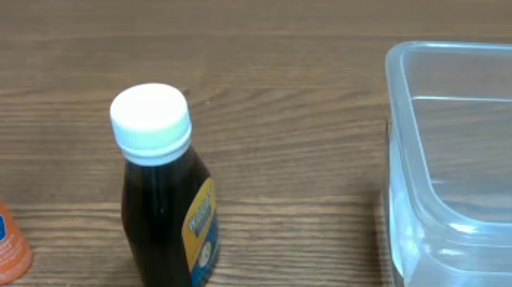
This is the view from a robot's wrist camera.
If you ran np.fliplr on the photo, which side would the white cap near (x=148, y=108) appear on, left or right?
1) right
2) left
1

Would panning the wrist camera slightly left bring the white cap near (x=148, y=108) nearer the image centre?
1) yes
2) no
1

